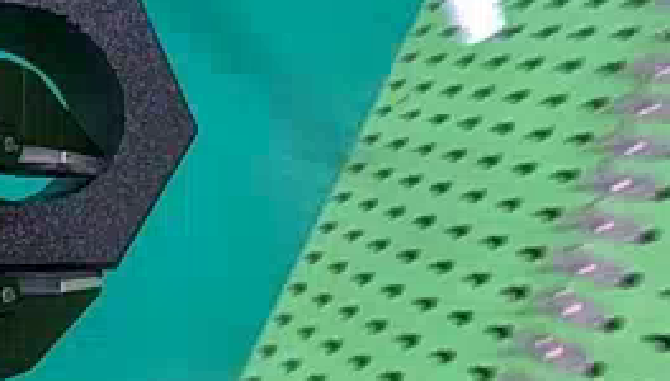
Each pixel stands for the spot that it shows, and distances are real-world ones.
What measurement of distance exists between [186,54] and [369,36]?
1.016 feet

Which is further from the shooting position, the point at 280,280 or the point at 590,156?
the point at 280,280

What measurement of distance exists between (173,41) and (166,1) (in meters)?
0.04

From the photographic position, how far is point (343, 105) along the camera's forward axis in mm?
832

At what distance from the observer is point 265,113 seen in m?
0.73

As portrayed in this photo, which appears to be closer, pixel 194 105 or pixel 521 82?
pixel 194 105

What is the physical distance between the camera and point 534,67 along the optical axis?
2.454ft

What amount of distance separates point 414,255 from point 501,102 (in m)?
0.23

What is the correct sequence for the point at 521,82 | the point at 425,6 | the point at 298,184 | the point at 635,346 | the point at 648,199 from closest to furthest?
the point at 635,346 → the point at 648,199 → the point at 521,82 → the point at 298,184 → the point at 425,6

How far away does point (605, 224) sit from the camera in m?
0.60

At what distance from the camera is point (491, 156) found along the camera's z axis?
720 mm

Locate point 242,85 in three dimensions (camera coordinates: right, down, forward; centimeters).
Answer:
(-11.8, -13.3, 70.1)

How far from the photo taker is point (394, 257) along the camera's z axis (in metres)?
0.73

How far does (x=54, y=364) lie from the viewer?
23.54 inches

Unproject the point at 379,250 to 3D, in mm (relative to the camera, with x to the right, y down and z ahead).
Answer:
(62, 84, 770)

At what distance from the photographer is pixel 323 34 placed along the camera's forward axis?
77.8cm

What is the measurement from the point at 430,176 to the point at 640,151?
0.25m
